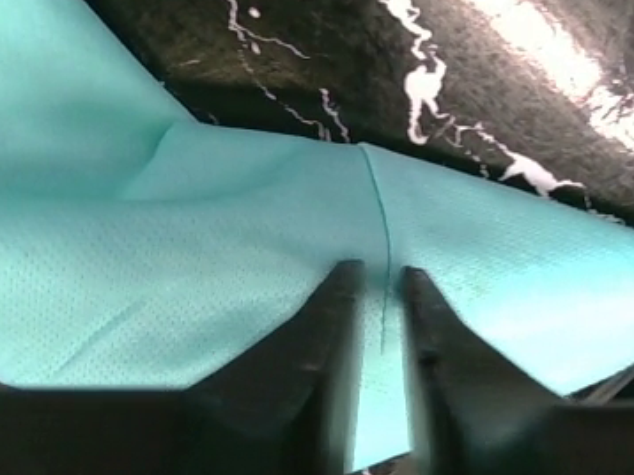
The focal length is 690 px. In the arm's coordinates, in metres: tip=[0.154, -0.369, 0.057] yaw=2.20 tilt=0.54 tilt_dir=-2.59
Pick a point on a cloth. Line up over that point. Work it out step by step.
Cloth: at (29, 208)
Where the gripper would land: (379, 275)
Error right in the picture ≈ -0.073 m
Error up in the picture ≈ 0.016 m
Picture right, in the arm's axes = (cos(yaw), sin(yaw)) = (cos(2.20), sin(2.20)) = (-0.589, 0.808)
Picture up, in the arm's axes = (-sin(yaw), cos(yaw)) = (-0.808, -0.589)
Move = error right × picture right + error up × picture up = -0.073 × (-0.589, 0.808) + 0.016 × (-0.808, -0.589) = (0.030, -0.068) m
Goal = tip + move = (0.154, -0.369) + (0.030, -0.068) = (0.184, -0.437) m
Distance to move = √(0.030² + (-0.068)²) = 0.074 m
Already lined up (within 0.02 m)? 0.074 ≥ 0.02, so no
